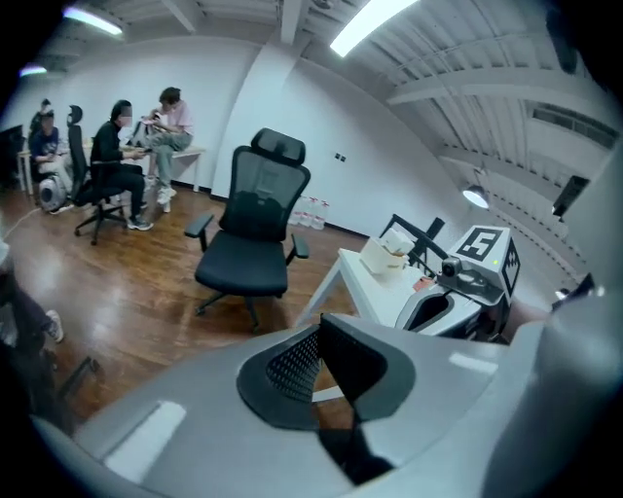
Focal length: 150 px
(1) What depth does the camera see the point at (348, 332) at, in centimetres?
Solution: 7.2 centimetres
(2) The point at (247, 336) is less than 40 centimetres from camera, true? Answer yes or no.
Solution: no
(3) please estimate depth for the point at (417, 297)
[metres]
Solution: 0.180 metres
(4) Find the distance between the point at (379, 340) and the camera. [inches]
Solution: 2.3 inches
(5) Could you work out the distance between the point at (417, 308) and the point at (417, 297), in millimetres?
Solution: 24 millimetres
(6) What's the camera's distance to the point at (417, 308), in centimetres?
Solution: 16.2 centimetres
